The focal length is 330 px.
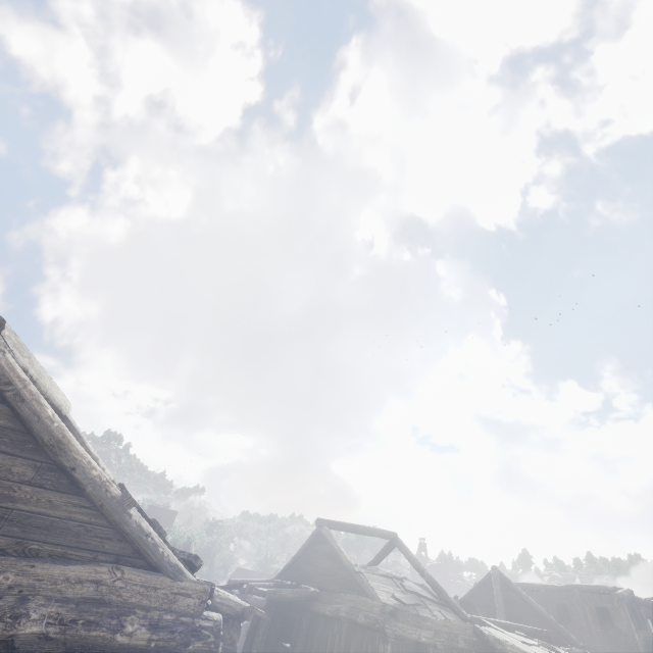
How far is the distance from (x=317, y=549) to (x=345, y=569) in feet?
7.79

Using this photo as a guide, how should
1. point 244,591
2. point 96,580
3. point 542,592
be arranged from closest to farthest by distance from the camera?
point 96,580 < point 244,591 < point 542,592

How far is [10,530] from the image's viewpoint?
4.34 metres

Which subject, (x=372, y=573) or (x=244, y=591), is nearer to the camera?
(x=372, y=573)

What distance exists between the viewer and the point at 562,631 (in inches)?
699

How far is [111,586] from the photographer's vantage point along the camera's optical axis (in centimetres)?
451

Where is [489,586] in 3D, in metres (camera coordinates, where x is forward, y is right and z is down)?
(21.73, 10.83, 17.29)

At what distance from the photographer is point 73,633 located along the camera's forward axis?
4031 millimetres

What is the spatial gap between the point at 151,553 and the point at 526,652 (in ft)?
48.9

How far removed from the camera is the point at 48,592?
13.7ft

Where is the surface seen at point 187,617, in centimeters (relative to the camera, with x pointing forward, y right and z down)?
(473, -202, 422)

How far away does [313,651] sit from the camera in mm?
13234

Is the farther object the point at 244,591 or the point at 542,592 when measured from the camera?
the point at 542,592

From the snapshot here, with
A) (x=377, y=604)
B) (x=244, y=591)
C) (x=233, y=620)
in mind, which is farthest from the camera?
(x=244, y=591)

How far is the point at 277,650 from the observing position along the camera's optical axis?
14625 mm

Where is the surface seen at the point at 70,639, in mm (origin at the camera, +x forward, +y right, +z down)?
(4004, -3134, 3835)

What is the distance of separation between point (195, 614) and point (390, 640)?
986cm

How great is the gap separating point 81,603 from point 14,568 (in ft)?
3.07

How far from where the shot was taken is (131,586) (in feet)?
15.1

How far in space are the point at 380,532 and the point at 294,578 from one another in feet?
16.3

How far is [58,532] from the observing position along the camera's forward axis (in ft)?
14.9

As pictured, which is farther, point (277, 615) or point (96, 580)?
point (277, 615)

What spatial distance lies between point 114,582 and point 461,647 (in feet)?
47.8
